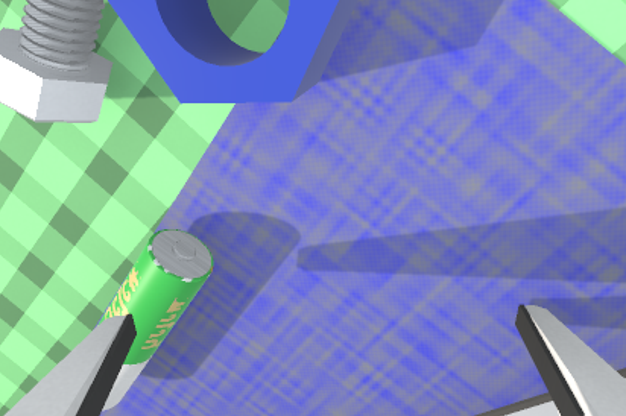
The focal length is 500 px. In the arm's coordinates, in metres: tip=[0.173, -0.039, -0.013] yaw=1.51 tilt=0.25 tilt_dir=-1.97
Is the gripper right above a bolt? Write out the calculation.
Bolt: pixel (60, 17)
Where the gripper would land: (337, 289)
Offset right in the image: about -0.044 m
Offset up in the image: about 0.055 m
Image right, in the arm's axes = (cos(yaw), sin(yaw)) = (cos(1.51), sin(1.51)) = (0.061, 0.998)
Image up, in the arm's axes = (-sin(yaw), cos(yaw)) = (-0.998, 0.061)
Move = offset right * image right + offset up * image up = -0.044 * (0.061, 0.998) + 0.055 * (-0.998, 0.061) = (-0.058, -0.041) m
Goal = tip + move = (0.173, -0.039) + (-0.058, -0.041) = (0.115, -0.080) m
Distance to move = sqrt((-0.058)^2 + (-0.041)^2) = 0.071 m
Lined up (within 0.02 m)? 0.071 >= 0.02, so no
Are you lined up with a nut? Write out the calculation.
Nut: pixel (183, 12)
Where the gripper would land: (337, 289)
Offset right in the image: about -0.023 m
Offset up in the image: about 0.057 m
Image right, in the arm's axes = (cos(yaw), sin(yaw)) = (cos(1.51), sin(1.51)) = (0.061, 0.998)
Image up, in the arm's axes = (-sin(yaw), cos(yaw)) = (-0.998, 0.061)
Move = offset right * image right + offset up * image up = -0.023 * (0.061, 0.998) + 0.057 * (-0.998, 0.061) = (-0.058, -0.019) m
Goal = tip + move = (0.173, -0.039) + (-0.058, -0.019) = (0.115, -0.058) m
Distance to move = sqrt((-0.058)^2 + (-0.019)^2) = 0.061 m
Lined up (within 0.02 m)? 0.061 >= 0.02, so no
